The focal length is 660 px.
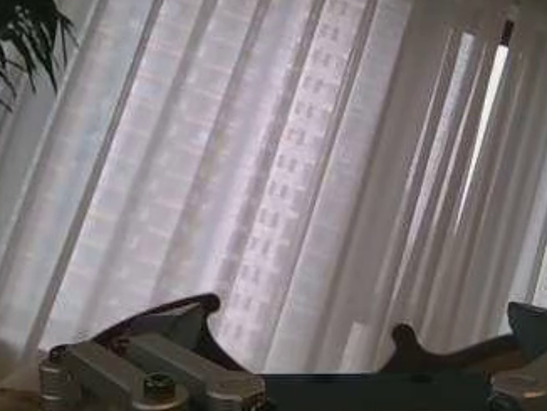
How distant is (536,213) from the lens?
254.8 centimetres

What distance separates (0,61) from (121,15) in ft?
1.949

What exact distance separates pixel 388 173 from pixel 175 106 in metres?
0.836

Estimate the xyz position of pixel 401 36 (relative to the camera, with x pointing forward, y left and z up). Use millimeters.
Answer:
(2525, -504, 664)

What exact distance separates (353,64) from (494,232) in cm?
85.2

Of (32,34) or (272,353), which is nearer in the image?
(32,34)

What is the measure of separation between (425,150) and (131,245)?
115.0cm

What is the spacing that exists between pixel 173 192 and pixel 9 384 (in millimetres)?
1010

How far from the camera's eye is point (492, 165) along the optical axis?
2.544 m

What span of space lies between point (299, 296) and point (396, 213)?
1.572 ft

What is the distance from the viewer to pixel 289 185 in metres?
2.466

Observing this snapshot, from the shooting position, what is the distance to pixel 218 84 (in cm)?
246.4

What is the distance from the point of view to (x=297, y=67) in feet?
8.165

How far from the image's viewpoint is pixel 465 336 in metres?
2.477

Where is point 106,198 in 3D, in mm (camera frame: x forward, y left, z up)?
(2418, 592, 27)

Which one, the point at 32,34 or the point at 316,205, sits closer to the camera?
the point at 32,34

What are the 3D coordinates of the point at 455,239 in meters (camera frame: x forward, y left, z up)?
(2.509, -0.701, -0.128)

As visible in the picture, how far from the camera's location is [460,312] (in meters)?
2.498

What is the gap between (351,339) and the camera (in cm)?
245.7

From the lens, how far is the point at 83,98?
243.7cm

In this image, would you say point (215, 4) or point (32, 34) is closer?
point (32, 34)
